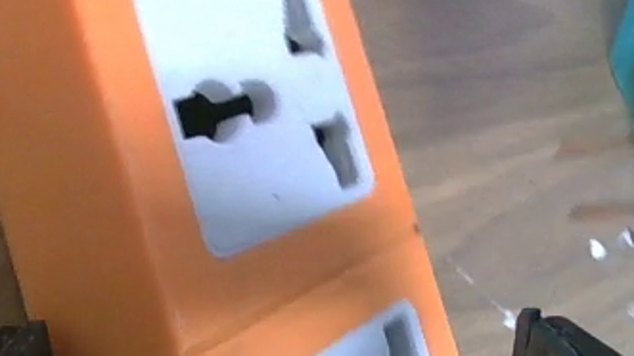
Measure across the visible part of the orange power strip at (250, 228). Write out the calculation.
Real size ≈ 5.5 cm
Edges: (23, 296), (403, 183)
Size in the image = √((403 − 23)² + (296 − 183)²) = 396 px
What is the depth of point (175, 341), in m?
0.08
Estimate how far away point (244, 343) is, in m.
0.09
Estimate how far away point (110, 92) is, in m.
0.08
